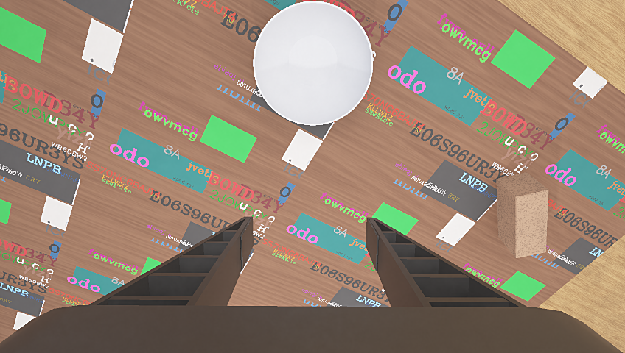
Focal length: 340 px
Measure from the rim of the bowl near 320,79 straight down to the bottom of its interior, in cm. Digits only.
3.7
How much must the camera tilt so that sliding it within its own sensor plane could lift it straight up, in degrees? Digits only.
63
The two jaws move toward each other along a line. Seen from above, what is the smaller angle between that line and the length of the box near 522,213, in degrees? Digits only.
74
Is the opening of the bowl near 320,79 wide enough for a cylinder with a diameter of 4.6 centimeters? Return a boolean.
true
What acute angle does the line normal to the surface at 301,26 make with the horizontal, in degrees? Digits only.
50
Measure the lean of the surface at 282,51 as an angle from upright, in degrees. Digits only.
53
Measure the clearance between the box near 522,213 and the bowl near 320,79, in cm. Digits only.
19.4
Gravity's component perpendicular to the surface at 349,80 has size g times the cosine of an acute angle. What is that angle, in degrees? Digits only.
45
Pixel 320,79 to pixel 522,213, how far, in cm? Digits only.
25.5
